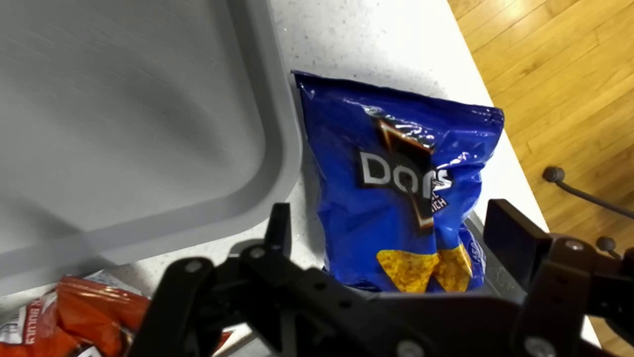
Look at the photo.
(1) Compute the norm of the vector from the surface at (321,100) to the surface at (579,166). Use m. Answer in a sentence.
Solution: They're about 1.510 meters apart.
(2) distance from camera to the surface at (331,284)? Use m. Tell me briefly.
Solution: 0.091 meters, roughly.
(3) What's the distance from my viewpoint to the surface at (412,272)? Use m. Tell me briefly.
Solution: Roughly 0.206 meters.
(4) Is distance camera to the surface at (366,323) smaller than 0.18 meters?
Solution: yes
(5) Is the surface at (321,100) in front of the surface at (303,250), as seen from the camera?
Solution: yes
